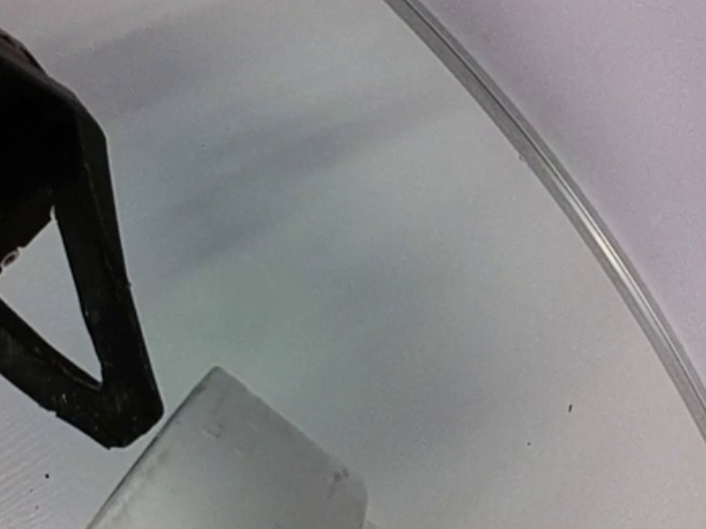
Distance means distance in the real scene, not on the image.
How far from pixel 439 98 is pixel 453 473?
275 millimetres

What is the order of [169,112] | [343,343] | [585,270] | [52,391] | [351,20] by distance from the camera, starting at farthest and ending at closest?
[351,20], [585,270], [169,112], [343,343], [52,391]

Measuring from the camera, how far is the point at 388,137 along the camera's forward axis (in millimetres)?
394

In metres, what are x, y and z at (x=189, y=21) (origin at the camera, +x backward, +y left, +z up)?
(-0.391, 0.121, 0.189)

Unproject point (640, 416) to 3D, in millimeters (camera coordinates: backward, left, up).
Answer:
(-367, -215, -107)

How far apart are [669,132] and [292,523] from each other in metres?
0.402

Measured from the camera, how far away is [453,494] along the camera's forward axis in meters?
0.310

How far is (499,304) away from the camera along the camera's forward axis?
0.366 meters

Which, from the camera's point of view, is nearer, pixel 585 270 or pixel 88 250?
pixel 88 250

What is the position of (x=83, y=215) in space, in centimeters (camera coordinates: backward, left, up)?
(-11.2, 5.8, 1.2)

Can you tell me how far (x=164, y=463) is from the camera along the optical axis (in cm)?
6.0

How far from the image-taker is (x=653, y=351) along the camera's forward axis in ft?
1.289

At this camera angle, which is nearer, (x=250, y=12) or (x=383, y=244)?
(x=383, y=244)

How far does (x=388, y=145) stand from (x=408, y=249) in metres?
0.080

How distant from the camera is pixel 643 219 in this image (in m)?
0.410

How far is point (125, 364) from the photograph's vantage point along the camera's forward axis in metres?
0.111

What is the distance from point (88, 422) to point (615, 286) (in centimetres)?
40.0

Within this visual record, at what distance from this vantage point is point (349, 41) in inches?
16.63

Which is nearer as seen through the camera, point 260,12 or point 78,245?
point 78,245

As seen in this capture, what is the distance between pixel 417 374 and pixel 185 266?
0.501 ft

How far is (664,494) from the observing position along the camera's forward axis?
350 millimetres

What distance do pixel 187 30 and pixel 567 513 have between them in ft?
1.427

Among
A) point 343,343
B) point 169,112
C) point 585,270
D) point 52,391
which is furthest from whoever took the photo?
point 585,270
